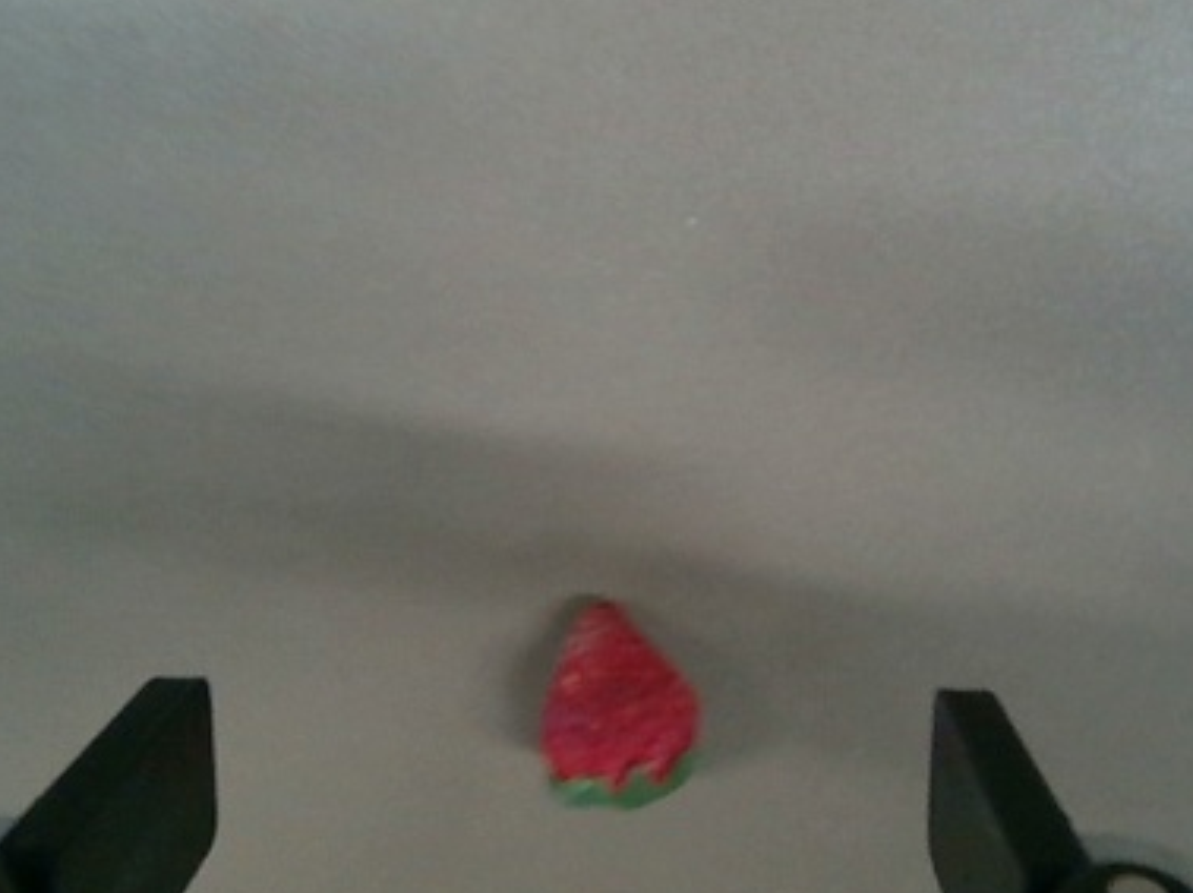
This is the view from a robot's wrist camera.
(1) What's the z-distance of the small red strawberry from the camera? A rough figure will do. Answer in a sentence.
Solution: Along the camera's viewing axis, the small red strawberry is 23 cm out.
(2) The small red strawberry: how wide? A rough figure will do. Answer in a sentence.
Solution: Measured across, the small red strawberry comes to 3 cm.
